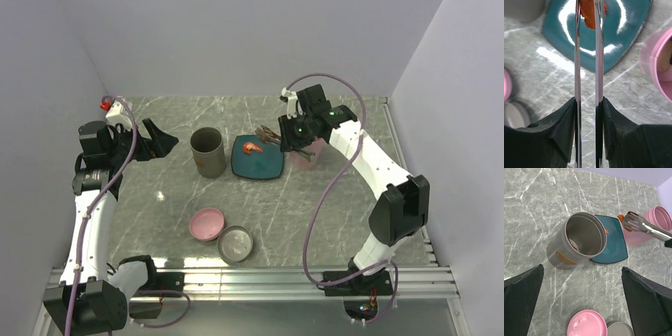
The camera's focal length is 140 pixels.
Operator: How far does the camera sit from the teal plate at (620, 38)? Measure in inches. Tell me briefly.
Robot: 10.6 inches or so.
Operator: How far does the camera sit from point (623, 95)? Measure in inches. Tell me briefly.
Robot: 12.4 inches or so.
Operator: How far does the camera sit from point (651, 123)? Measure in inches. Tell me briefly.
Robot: 12.4 inches or so.
